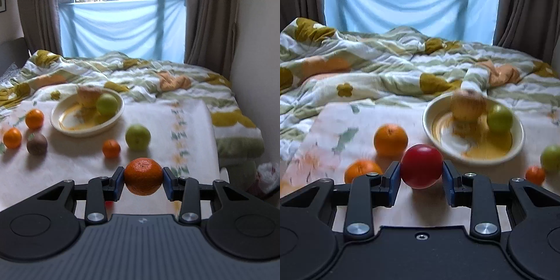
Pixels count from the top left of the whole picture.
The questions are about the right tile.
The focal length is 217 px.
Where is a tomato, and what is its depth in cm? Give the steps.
Location: (421, 166)
Endpoints: (421, 144), (421, 189)
Size in pixels = 189 - 144 = 45 px
Real size ≈ 3.0 cm
Distance = focal length × real size / size in pixels = 217 × 3.0 / 45 = 14.5 cm
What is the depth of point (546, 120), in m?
0.47
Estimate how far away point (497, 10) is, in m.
1.33
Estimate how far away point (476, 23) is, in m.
1.50
